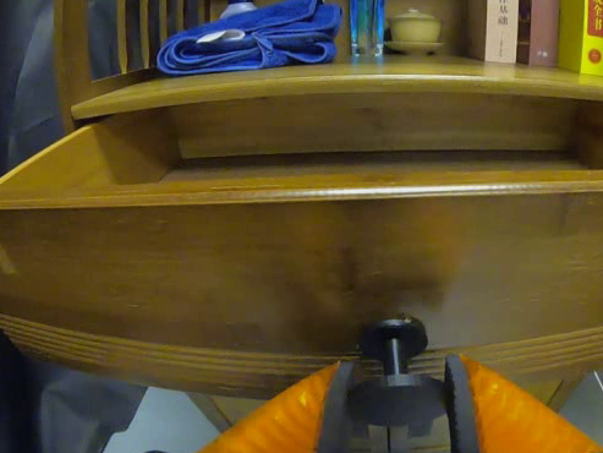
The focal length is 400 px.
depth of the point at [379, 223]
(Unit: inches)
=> 5.3 in
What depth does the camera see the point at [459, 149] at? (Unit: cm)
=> 42.9 cm
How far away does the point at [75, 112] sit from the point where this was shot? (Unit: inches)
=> 12.5 in
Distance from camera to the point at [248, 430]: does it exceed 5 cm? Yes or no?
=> yes
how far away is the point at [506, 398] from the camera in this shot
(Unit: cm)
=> 10.5 cm
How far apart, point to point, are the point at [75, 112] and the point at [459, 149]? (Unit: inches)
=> 16.3 in
